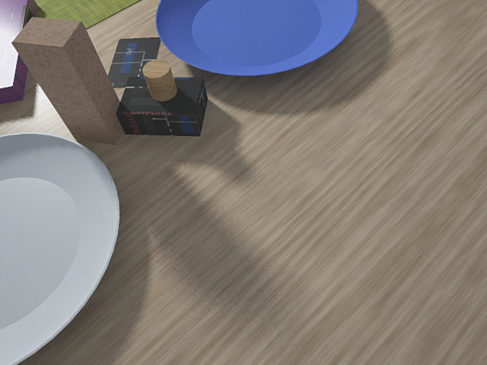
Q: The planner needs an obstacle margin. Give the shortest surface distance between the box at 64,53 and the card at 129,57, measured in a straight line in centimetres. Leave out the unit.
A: 4.3
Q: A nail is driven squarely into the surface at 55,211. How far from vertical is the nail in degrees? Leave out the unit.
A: 0
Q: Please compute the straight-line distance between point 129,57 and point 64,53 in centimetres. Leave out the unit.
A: 18.0
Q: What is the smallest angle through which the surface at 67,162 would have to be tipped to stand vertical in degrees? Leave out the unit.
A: 68
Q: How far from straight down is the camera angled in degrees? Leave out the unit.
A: 34
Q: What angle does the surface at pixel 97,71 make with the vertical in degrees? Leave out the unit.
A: 0
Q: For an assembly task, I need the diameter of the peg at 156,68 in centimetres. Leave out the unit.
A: 2.7
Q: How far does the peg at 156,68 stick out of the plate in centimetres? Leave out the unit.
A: 3.1
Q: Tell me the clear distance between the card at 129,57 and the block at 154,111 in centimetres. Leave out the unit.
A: 1.7
